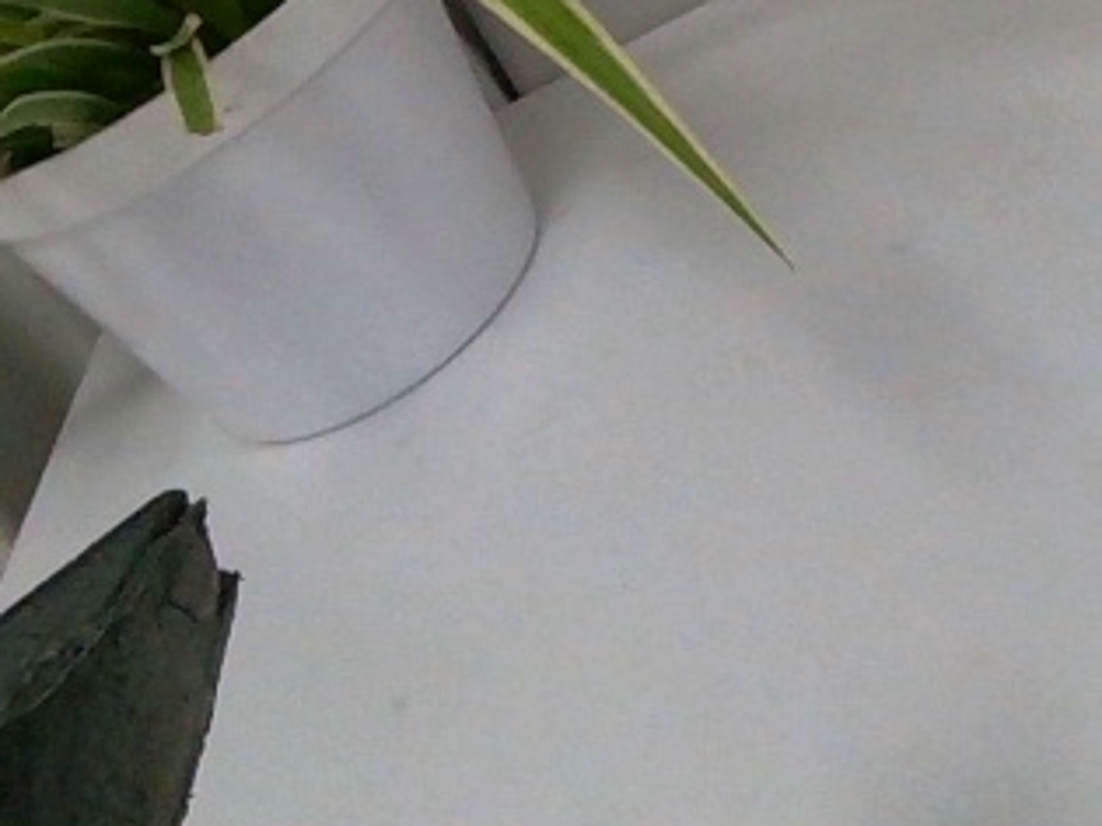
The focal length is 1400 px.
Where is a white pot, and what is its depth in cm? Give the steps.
Pixel: (299, 260)
Opposite edges: (113, 332), (482, 96)
Apparent size = √((482 - 113)² + (332 - 96)²) = 438 px
True size ≈ 14.0 cm
Depth = focal length × true size / apparent size = 1400 × 14.0 / 438 = 44.7 cm
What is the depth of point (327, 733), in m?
0.361
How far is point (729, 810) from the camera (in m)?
0.285
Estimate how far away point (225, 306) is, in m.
0.424
